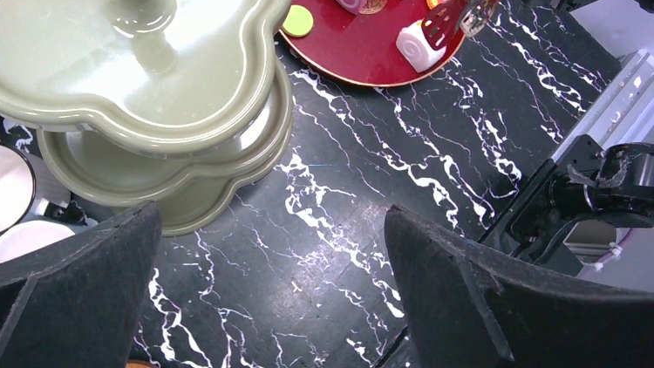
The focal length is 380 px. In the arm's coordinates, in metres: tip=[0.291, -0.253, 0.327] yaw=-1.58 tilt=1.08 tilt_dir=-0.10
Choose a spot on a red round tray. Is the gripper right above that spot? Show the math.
Red round tray: at (347, 47)
Where the gripper would land: (230, 225)
Offset right in the image ~ 0.151 m
Offset up in the image ~ 0.239 m
Image right, in the arm's axes = (cos(yaw), sin(yaw)) = (cos(-1.58), sin(-1.58)) = (-0.009, -1.000)
Image up, in the arm's axes = (-sin(yaw), cos(yaw)) = (1.000, -0.009)
Move = offset right * image right + offset up * image up = 0.151 * (-0.009, -1.000) + 0.239 * (1.000, -0.009) = (0.238, -0.153) m
Goal = tip + move = (0.291, -0.253) + (0.238, -0.153) = (0.529, -0.406) m
Distance to move = sqrt(0.238**2 + (-0.153)**2) = 0.283 m
Lined up (within 0.02 m)? 0.283 >= 0.02, so no
